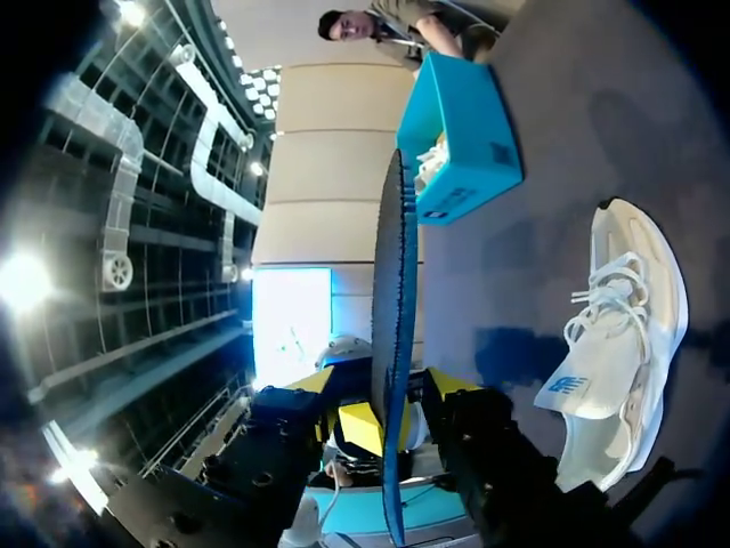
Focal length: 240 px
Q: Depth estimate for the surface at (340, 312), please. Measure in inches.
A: About 75.5 in.
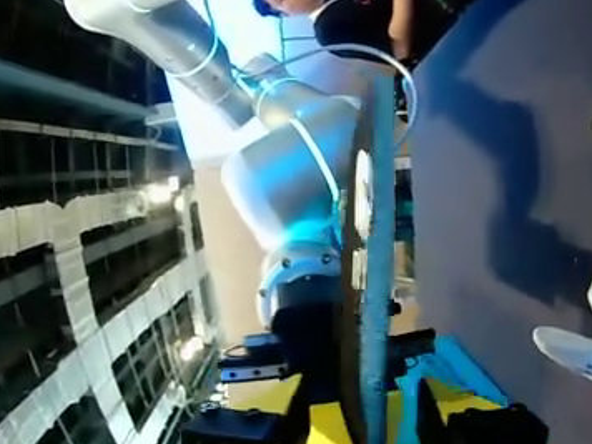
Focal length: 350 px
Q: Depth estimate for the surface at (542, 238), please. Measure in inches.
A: About 13.8 in.
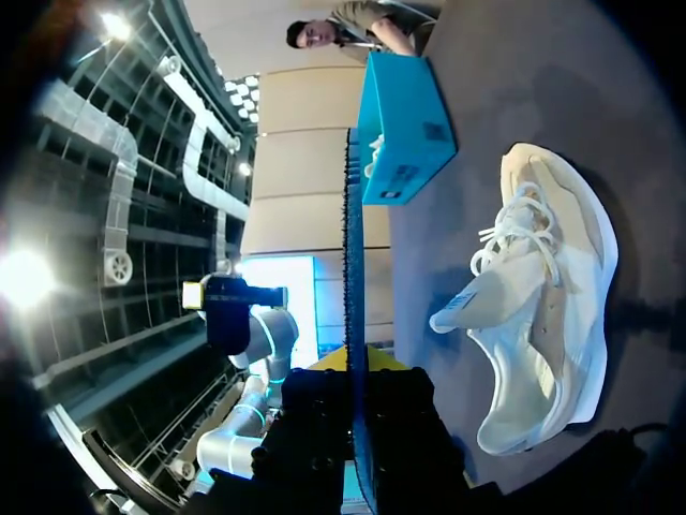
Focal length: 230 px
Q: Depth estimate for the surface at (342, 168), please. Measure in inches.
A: About 86.7 in.
